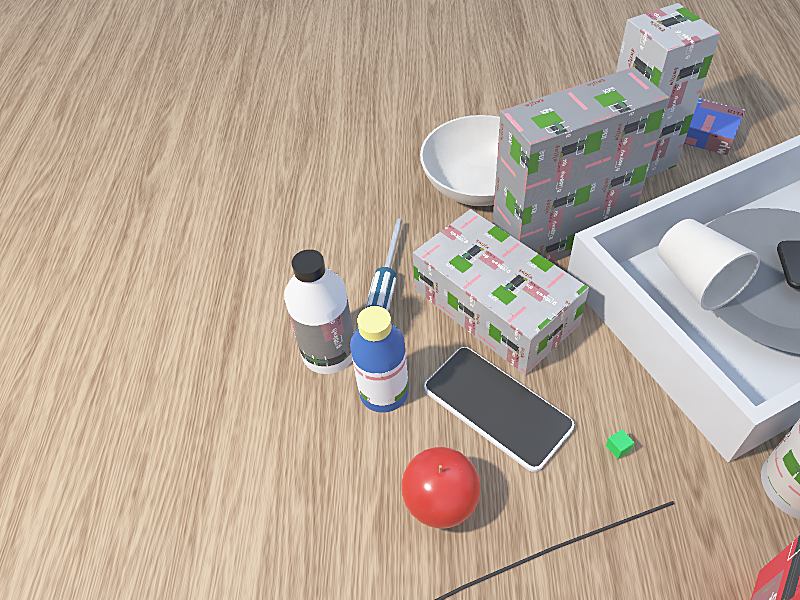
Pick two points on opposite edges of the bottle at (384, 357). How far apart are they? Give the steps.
Real size: about 5.0 cm
Endpoints: (353, 364), (405, 354)
Size in pixels = sqrt((405 - 353)^2 + (364 - 354)^2) = 53 px
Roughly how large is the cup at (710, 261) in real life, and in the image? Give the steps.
Real size: about 10.1 cm
Endpoints: (674, 225), (740, 291)
Size in pixels = sqrt((740 - 674)^2 + (291 - 225)^2) = 93 px
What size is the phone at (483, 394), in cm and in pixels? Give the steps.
Real size: about 14.3 cm
Endpoints: (443, 364), (556, 449)
Size in pixels = sqrt((556 - 443)^2 + (449 - 364)^2) = 141 px
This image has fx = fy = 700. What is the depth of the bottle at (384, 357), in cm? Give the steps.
Depth = focal length * real size / size in pixels = 700 * 5.0 / 53 = 66.0 cm
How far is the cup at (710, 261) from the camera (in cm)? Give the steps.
Depth = focal length * real size / size in pixels = 700 * 10.1 / 93 = 76.0 cm
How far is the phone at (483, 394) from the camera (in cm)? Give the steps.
Depth = focal length * real size / size in pixels = 700 * 14.3 / 141 = 71.0 cm
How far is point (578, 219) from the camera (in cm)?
78.1
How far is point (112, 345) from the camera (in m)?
0.784
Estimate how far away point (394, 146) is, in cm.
96.9
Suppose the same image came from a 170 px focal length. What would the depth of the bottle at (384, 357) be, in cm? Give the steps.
Depth = focal length * real size / size in pixels = 170 * 5.0 / 53 = 16.0 cm
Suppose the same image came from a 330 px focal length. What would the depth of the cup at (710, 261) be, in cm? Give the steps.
Depth = focal length * real size / size in pixels = 330 * 10.1 / 93 = 35.8 cm
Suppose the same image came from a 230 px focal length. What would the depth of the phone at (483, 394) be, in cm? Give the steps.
Depth = focal length * real size / size in pixels = 230 * 14.3 / 141 = 23.3 cm
